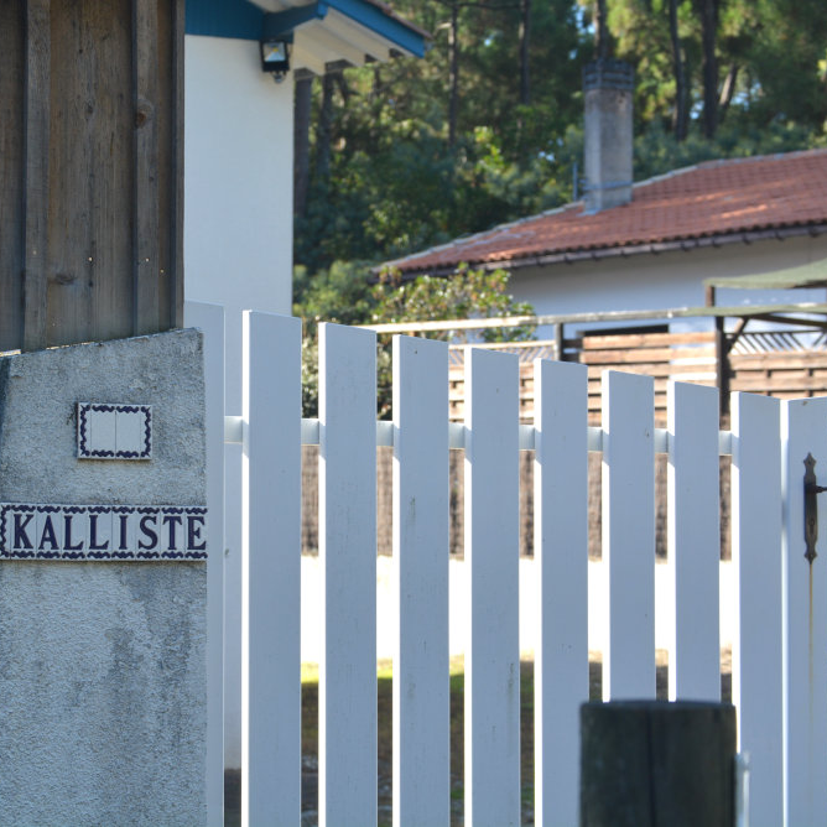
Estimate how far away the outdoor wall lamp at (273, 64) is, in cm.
1653.1
